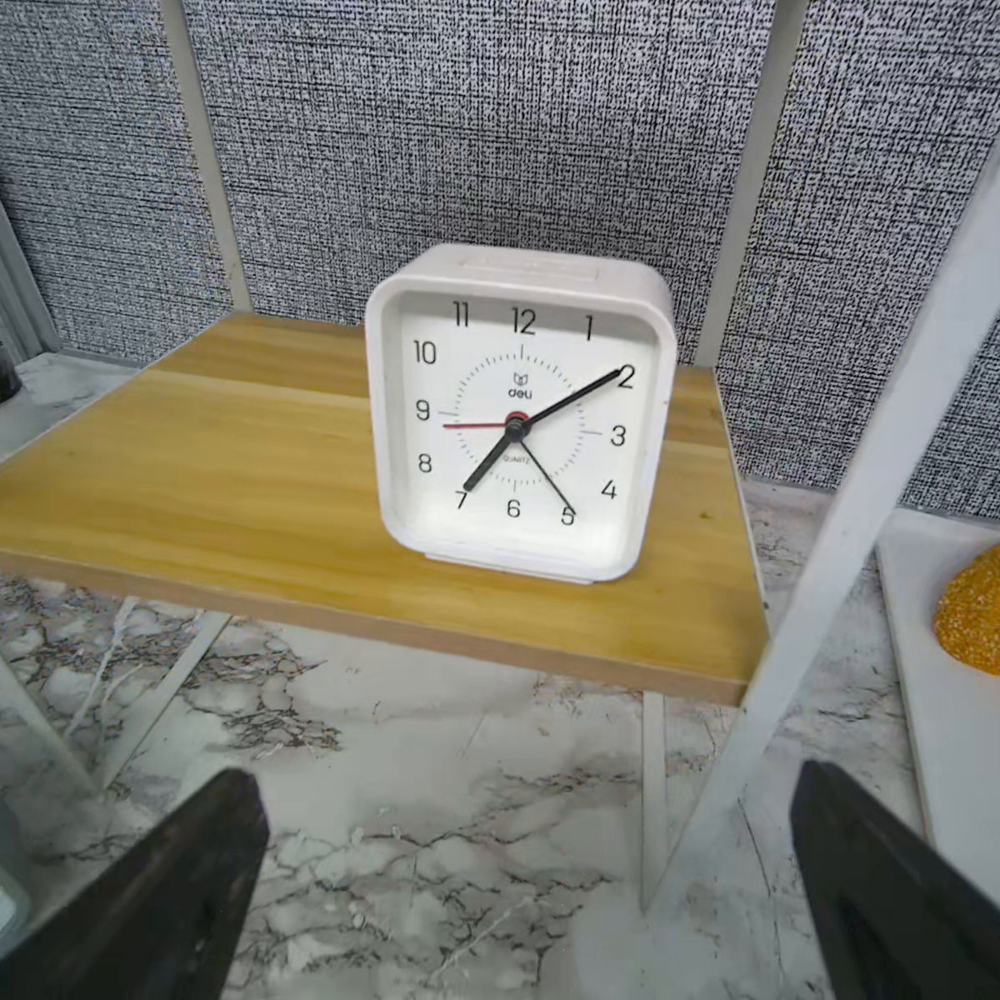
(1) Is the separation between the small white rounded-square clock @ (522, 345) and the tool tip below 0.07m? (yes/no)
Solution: No.
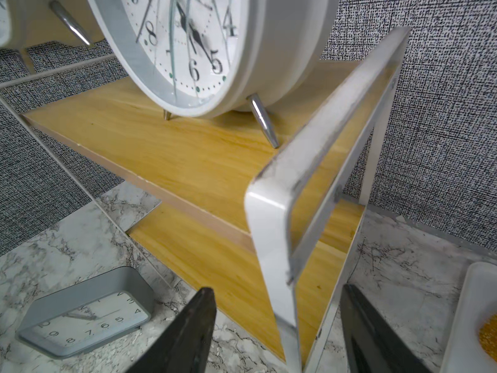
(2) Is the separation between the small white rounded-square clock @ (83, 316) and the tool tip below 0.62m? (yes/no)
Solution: Yes.
